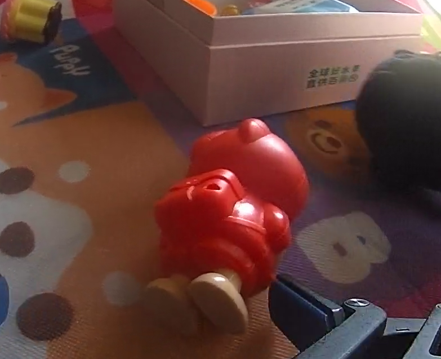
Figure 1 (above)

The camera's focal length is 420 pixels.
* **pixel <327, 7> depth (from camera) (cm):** 32.2
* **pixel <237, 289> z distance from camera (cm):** 12.4
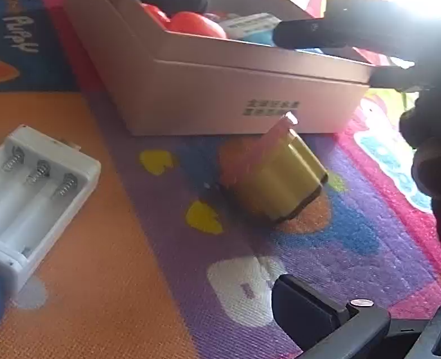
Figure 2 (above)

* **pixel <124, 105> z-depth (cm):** 24.4
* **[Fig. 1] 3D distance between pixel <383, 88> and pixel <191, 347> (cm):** 16.0
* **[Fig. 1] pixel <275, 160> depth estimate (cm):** 14.9
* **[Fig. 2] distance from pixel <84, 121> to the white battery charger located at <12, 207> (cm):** 9.0
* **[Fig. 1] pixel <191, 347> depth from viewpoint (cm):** 14.5
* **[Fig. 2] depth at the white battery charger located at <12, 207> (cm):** 16.0
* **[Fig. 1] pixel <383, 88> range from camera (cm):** 21.1
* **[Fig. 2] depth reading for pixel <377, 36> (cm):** 20.7
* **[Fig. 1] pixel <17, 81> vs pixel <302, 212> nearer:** pixel <302, 212>
